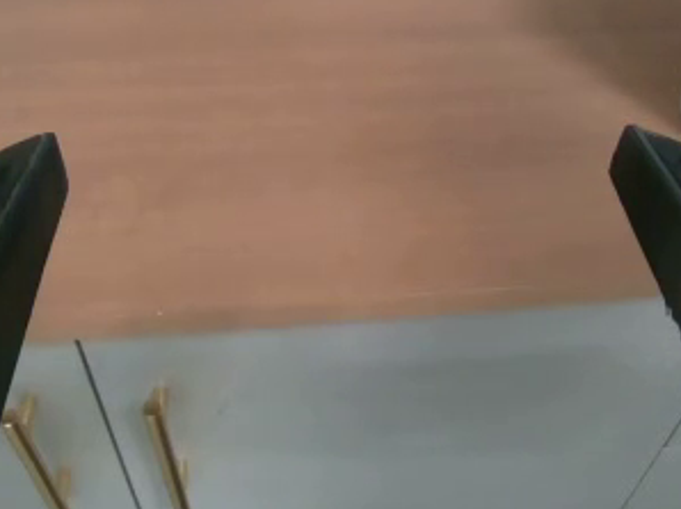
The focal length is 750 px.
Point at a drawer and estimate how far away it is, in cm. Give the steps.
Pixel: (444, 439)
Edges: (126, 466), (673, 425)
Size in pixels = √((673 - 126)² + (466 - 425)²) = 549 px
Actual size ≈ 38.2 cm
Depth = focal length × actual size / size in pixels = 750 × 38.2 / 549 = 52.2 cm
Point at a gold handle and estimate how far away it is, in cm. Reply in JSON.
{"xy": [53, 487], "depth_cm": 47.6}
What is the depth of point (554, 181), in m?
0.434
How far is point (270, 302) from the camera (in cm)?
37.5
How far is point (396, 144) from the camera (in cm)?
46.3
